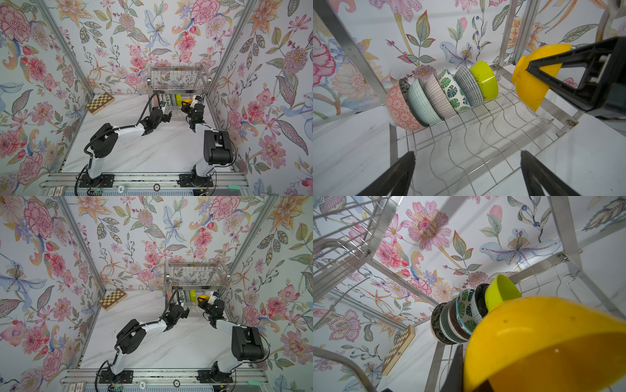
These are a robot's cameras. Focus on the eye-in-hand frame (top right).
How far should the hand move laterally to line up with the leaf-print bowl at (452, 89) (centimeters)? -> 3 to the left
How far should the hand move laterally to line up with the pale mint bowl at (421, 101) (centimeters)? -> 9 to the left
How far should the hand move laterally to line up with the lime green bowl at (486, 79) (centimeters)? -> 5 to the right
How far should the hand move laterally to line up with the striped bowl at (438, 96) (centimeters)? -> 6 to the left
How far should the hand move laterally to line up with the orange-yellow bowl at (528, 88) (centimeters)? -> 10 to the right
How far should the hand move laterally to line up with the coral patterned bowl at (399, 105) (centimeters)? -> 12 to the left
